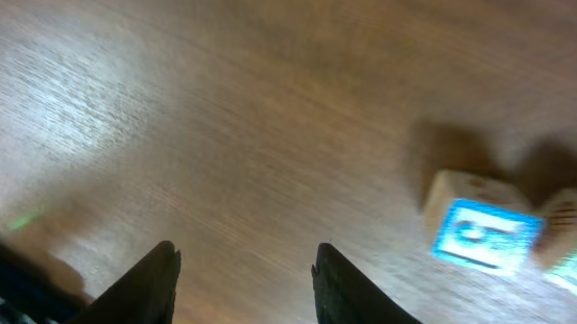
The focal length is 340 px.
Question: Question for the scene: gripper goes 0.08 metres ahead in its facing direction — is the tan cube at x=482, y=226 still beyond it?
Answer: No.

Question: To grab the tan cube at x=482, y=226, do I steer left or right? Use a full sentence.
Answer: To line up with the tan cube at x=482, y=226, the gripper must shift right.

